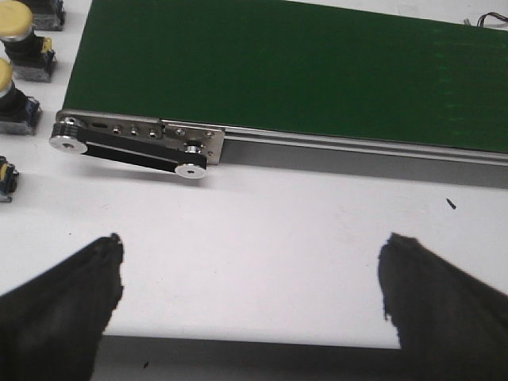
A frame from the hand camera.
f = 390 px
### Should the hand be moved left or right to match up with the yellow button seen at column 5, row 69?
left

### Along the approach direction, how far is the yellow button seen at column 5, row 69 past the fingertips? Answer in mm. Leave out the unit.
225

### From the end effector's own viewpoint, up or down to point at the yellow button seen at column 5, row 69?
up

